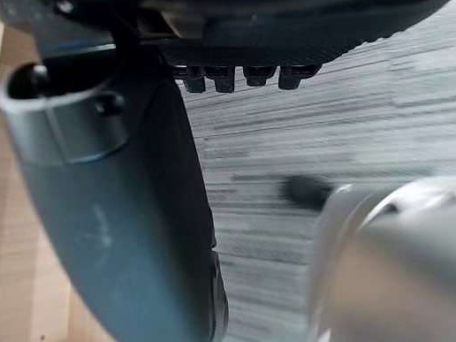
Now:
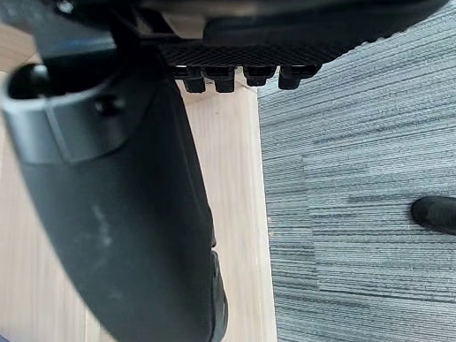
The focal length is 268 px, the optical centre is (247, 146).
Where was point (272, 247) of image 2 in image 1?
hidden
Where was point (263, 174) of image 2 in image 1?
hidden
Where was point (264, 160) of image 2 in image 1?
hidden
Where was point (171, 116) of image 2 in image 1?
on the gripper
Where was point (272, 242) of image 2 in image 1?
hidden
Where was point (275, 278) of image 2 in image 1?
hidden
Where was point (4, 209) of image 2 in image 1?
out of view
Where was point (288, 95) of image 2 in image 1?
hidden
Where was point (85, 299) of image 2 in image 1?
on the gripper
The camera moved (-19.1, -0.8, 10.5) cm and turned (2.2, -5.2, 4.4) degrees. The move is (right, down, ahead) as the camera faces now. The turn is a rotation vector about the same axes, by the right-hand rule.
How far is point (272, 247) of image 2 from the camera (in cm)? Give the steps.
In image 1: hidden, so can't triangulate
Depth by eye ≈ 68.5 cm
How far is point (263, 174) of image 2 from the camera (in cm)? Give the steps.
In image 1: hidden, so can't triangulate
Depth by eye ≈ 72.6 cm
